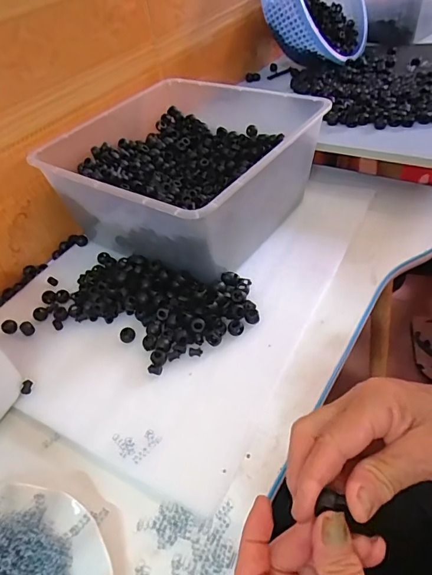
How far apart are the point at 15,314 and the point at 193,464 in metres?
0.309

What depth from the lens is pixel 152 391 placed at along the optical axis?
1.417 ft

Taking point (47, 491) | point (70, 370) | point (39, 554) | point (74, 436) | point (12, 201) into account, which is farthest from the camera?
point (12, 201)

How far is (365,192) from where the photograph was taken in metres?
0.653

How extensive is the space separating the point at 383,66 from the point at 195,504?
0.862 metres

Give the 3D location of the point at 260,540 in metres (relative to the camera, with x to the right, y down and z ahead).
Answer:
(0.027, 0.152, 0.251)

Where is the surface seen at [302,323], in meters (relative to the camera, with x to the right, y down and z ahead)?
(0.101, 0.042, 0.486)

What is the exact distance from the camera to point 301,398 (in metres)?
0.408

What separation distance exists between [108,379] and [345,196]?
44.6cm

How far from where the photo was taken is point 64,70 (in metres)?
0.564

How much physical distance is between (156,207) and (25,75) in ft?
0.863

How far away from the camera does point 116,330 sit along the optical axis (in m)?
0.497

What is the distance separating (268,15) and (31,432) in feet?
2.860

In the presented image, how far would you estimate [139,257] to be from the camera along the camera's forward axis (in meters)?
0.552

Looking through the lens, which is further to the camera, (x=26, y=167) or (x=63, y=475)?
(x=26, y=167)

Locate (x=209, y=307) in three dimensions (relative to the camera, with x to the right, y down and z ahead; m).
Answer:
(-0.008, 0.023, 0.478)

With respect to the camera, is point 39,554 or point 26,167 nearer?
point 39,554

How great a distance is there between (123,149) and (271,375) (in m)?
0.417

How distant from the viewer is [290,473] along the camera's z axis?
26.8cm

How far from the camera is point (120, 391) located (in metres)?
0.438

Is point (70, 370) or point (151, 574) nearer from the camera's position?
point (151, 574)

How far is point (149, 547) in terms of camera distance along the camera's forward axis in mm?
339

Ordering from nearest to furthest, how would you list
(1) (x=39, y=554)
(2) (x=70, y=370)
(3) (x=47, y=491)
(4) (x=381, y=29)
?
(1) (x=39, y=554), (3) (x=47, y=491), (2) (x=70, y=370), (4) (x=381, y=29)
